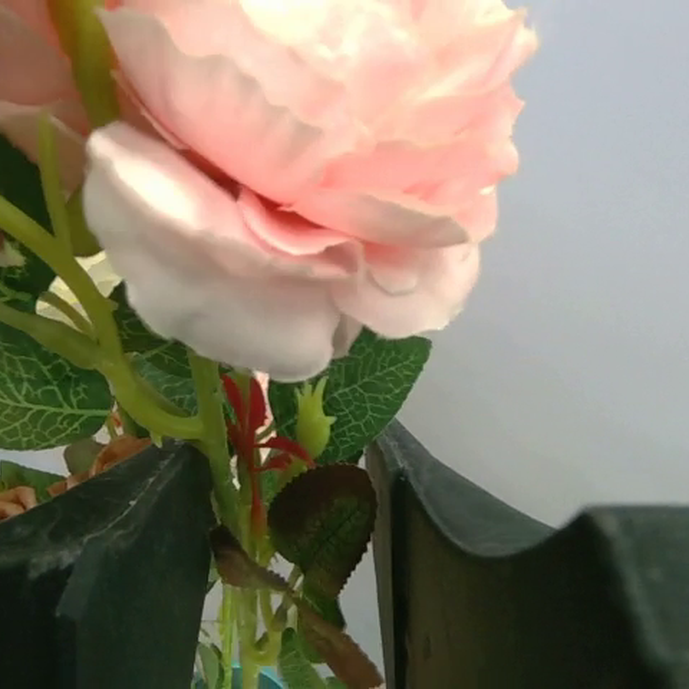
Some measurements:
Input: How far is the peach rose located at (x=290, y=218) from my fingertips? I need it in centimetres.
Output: 7.7 centimetres
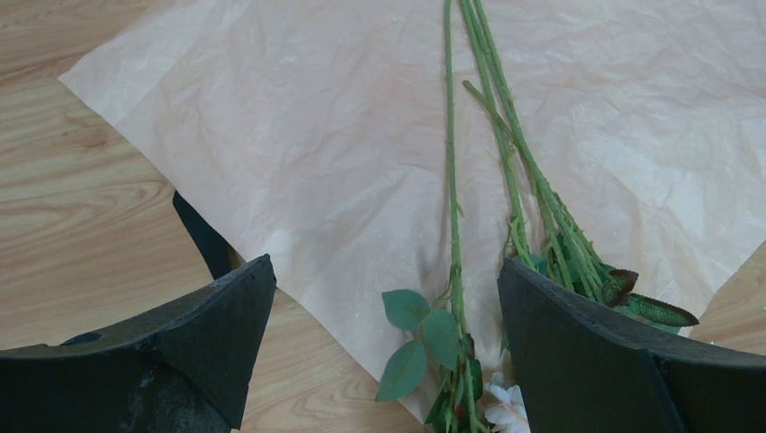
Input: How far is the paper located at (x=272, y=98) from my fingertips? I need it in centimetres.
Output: 23.9 centimetres
